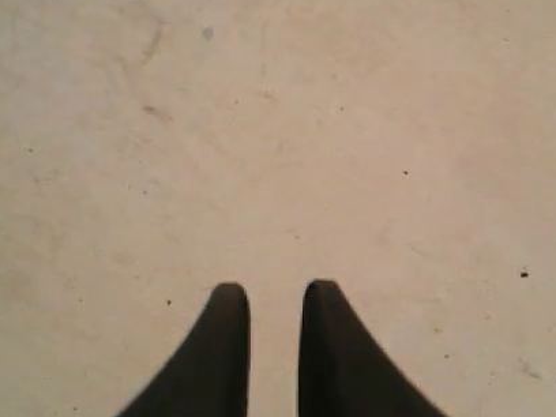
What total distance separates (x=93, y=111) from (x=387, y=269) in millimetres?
127

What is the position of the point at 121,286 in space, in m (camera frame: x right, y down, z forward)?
(-0.060, 0.030, 0.262)

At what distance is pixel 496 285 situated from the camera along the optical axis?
0.26 meters

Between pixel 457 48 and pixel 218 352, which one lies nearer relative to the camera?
pixel 218 352

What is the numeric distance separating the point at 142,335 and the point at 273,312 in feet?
0.17

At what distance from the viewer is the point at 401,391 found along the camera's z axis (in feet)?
0.28

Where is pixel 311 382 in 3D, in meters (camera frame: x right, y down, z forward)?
(0.005, 0.025, 0.098)

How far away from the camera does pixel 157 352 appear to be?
10.45 inches

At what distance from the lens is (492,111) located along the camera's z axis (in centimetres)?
25.1

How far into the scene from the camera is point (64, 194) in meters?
0.26

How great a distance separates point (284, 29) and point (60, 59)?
8.5 cm

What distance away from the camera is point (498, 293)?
261mm

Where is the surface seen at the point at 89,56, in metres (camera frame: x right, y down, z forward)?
(-0.071, -0.057, 0.249)

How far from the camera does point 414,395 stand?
0.273ft

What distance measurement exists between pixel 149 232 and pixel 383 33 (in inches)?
4.58

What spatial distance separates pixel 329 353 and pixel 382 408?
0.01m

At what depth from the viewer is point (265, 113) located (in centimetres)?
25.2

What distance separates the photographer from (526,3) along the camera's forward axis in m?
0.24

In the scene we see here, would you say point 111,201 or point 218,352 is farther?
point 111,201

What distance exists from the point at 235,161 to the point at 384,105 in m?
0.06
